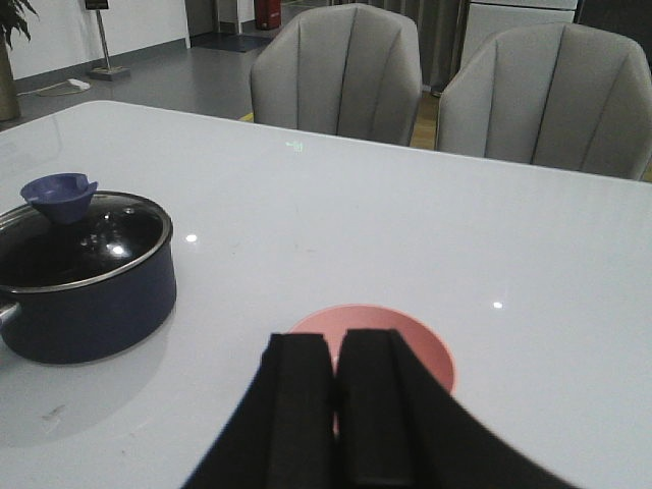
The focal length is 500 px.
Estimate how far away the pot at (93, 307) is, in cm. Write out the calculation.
Physical span ≈ 13.3 cm
Edge pixels: (88, 209), (88, 361)
Span in the image = 361 − 209 = 152 px
Distance from the camera = focal length × physical span / span in the image = 500 × 13.3 / 152 = 43.8 cm
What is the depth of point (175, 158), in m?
0.844
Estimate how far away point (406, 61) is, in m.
1.234
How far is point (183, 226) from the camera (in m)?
0.650
